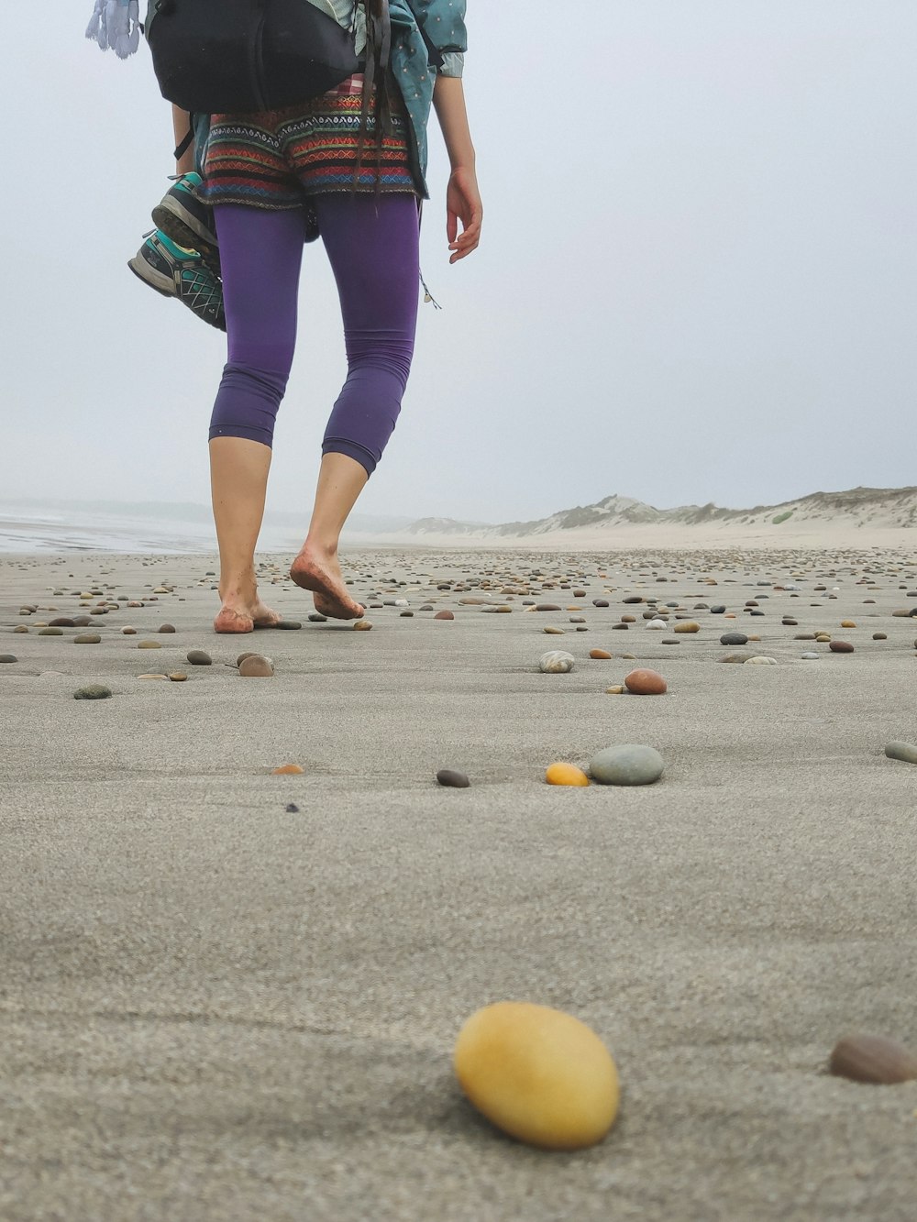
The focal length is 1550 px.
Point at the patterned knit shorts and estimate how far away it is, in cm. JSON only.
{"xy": [303, 151], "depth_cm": 258.9}
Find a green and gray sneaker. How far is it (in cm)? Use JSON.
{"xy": [180, 276], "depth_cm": 286.2}
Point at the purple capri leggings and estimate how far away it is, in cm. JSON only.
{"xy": [365, 312], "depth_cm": 275.6}
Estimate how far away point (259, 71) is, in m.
2.464
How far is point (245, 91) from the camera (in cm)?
248.4
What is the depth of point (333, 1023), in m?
1.315
